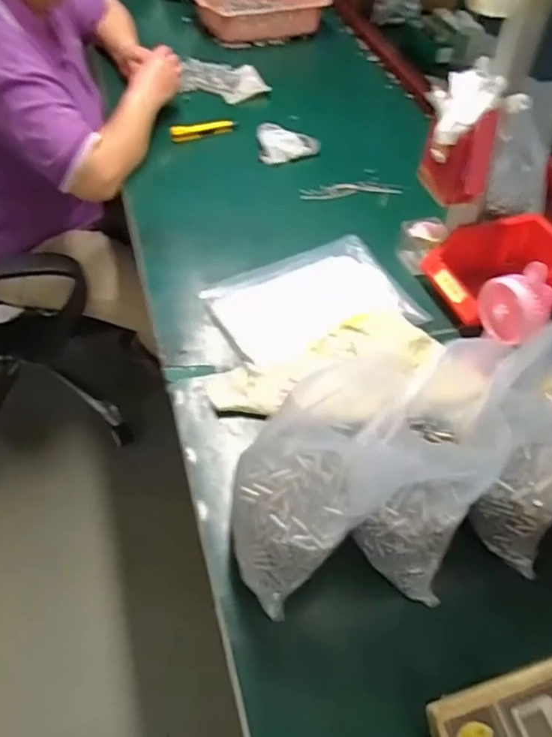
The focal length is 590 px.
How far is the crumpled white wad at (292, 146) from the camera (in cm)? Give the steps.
Edges: (258, 144), (319, 144)
Actual size across the line of sight ≈ 10.8 cm
Apparent size = 319 - 258 = 61 px
Distance from the camera = focal length · actual size / apparent size = 590 · 10.8 / 61 = 104.5 cm
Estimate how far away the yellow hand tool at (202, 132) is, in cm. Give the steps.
Edges: (169, 132), (236, 125)
Actual size across the line of sight ≈ 12.1 cm
Apparent size = √((236 - 169)² + (132 - 125)²) = 67 px
Distance from the camera = focal length · actual size / apparent size = 590 · 12.1 / 67 = 106.6 cm
